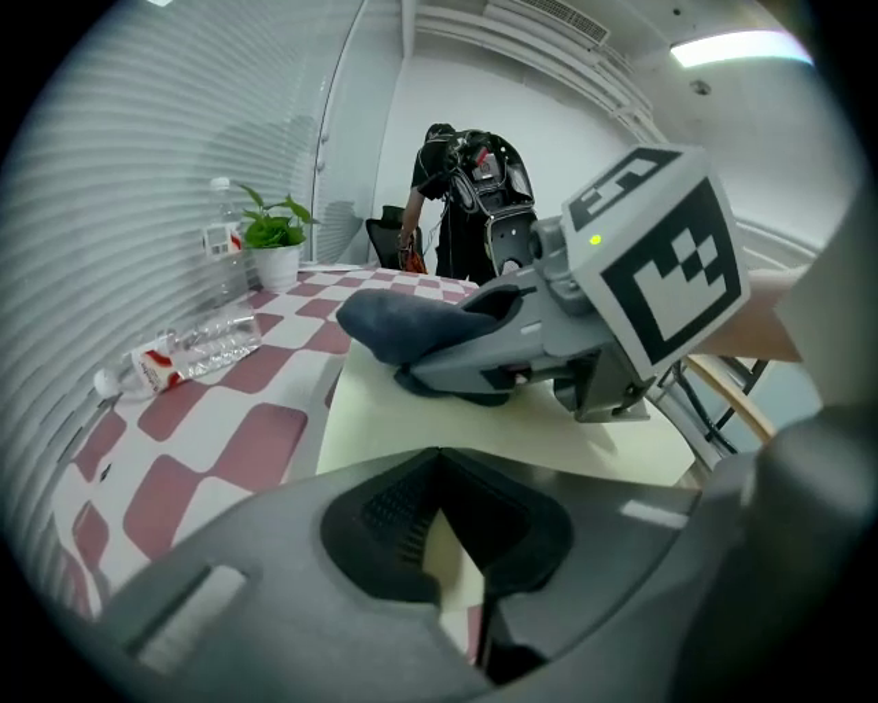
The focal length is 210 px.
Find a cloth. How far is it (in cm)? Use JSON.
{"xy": [398, 326], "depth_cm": 12.8}
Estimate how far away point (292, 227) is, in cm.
34.6
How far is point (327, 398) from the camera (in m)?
0.19
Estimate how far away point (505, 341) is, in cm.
10.4
